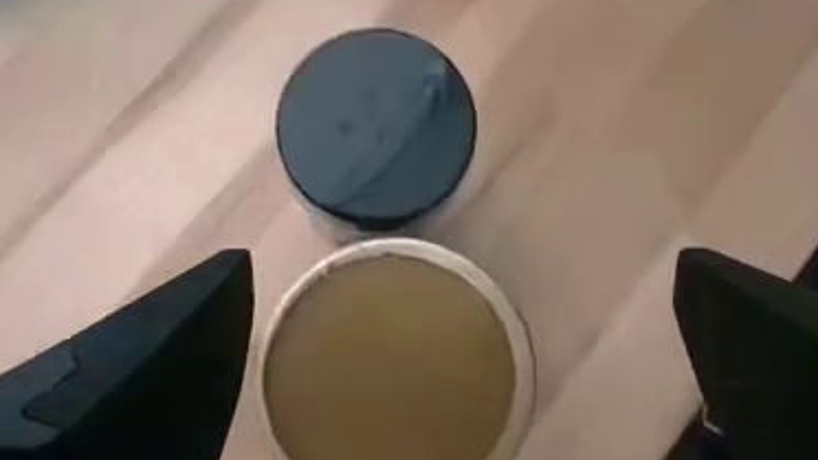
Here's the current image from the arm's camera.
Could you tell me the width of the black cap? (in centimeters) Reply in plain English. About 4cm across.
